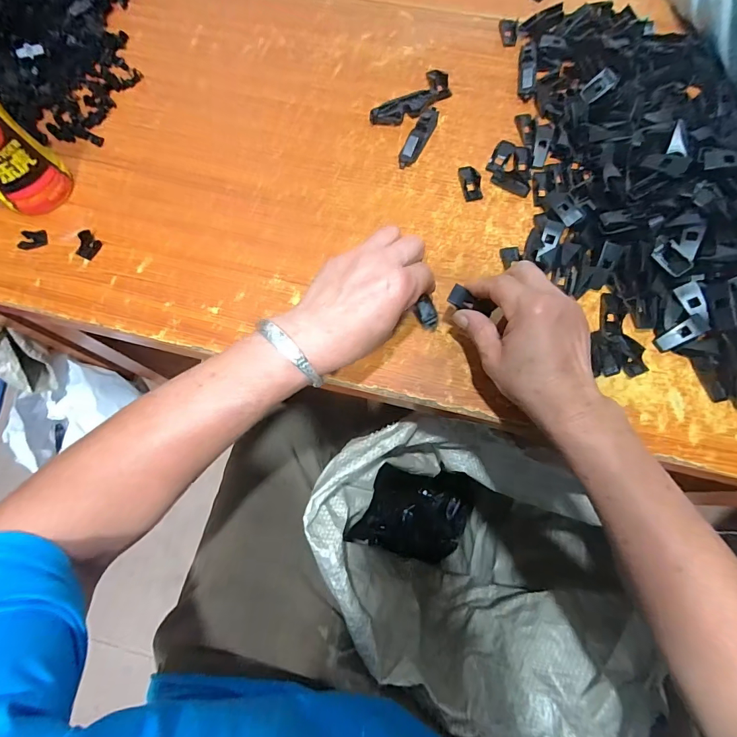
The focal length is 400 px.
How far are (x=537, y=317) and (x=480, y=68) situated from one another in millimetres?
379

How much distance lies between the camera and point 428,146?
0.438 metres

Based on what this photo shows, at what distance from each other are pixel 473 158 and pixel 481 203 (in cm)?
5.7

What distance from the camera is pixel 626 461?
0.838 ft

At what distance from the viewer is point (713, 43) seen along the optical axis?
43.0cm

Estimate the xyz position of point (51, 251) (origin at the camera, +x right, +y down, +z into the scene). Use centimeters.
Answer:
(-32.2, -11.9, 40.6)

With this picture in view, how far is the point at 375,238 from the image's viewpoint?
1.042ft

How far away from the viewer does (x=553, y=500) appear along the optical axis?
1.514 ft

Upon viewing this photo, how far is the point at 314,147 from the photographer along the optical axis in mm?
441

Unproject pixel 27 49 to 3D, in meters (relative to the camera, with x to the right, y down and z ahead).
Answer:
(-0.381, -0.356, 0.445)

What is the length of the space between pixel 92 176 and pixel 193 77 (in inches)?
6.68

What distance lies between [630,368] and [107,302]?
485 millimetres

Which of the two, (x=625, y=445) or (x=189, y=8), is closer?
(x=625, y=445)

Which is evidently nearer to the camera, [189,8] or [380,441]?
[380,441]

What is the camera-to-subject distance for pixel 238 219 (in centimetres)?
41.4

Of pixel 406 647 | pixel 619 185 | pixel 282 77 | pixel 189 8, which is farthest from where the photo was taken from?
pixel 189 8

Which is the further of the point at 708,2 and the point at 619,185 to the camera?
the point at 708,2

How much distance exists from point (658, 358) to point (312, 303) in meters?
0.309

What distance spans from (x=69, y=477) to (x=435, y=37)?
59.4cm

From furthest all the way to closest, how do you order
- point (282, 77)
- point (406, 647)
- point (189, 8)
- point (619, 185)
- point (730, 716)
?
point (189, 8) → point (282, 77) → point (406, 647) → point (619, 185) → point (730, 716)

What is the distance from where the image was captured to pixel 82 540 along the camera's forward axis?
0.243 metres

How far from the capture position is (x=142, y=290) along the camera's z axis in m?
0.389

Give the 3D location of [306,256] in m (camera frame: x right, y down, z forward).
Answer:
(-0.062, -0.112, 0.399)
